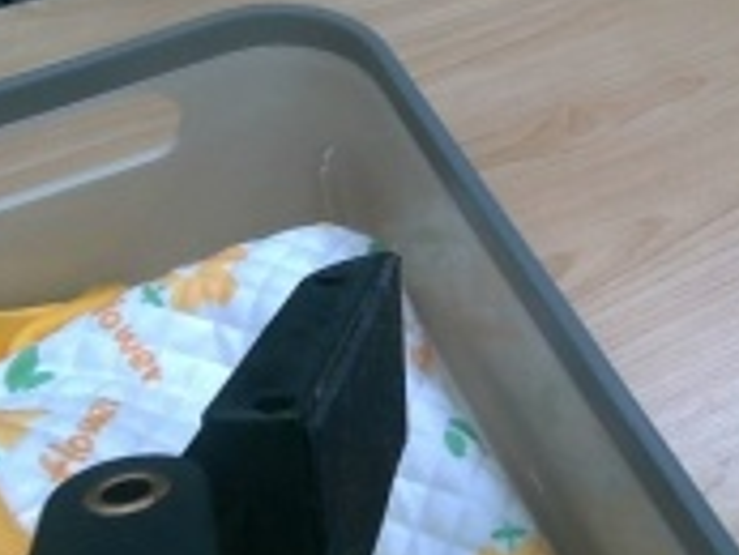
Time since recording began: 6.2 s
- How far from the camera would you say the point at (113, 429) is (m)? Format: JSON
- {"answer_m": 0.23}
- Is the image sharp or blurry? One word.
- Blurry
- Does the grey plastic bin at (480, 211) appear closer to the camera than the point at (79, 14) in this picture? Format: JSON
- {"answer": true}
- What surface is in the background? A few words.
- Light wood-grain surface
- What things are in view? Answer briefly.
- Grey bin, flower-print quilted fabric, black gripper
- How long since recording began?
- 6.2 s
